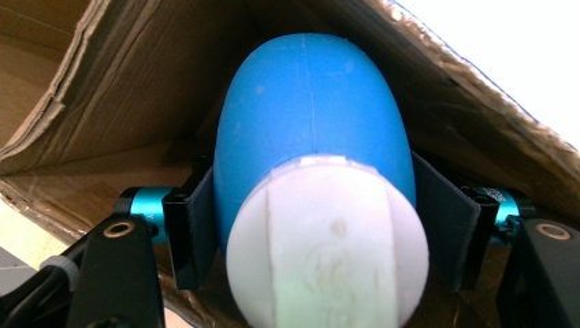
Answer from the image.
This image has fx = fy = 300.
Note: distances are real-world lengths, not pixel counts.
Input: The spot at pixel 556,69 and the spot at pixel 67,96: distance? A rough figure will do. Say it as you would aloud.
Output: Thirty centimetres.
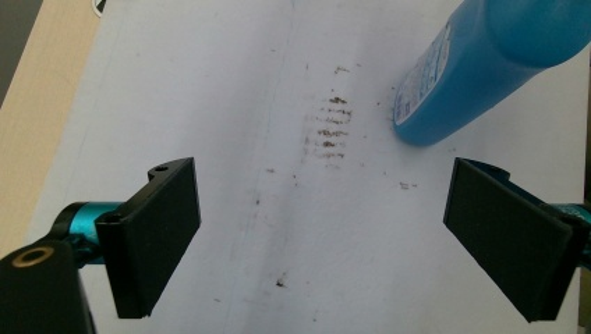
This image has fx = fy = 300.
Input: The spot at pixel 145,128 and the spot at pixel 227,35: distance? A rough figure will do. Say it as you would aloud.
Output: Thirteen centimetres.
